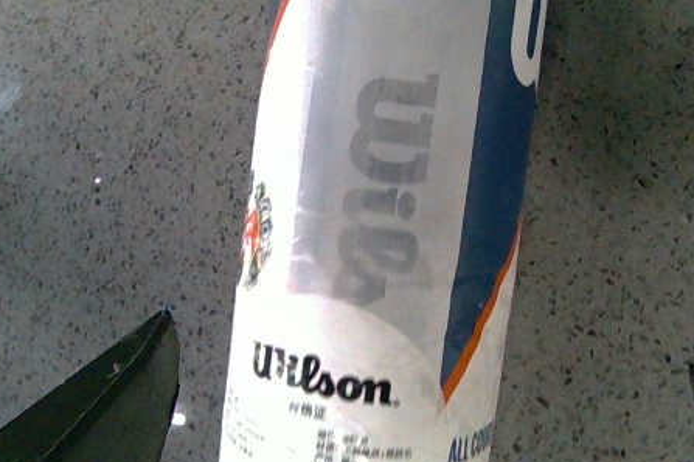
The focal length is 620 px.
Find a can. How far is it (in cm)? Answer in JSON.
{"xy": [398, 93], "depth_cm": 12.2}
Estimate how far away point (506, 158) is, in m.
0.129
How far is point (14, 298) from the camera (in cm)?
25.8
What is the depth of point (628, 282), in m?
0.170
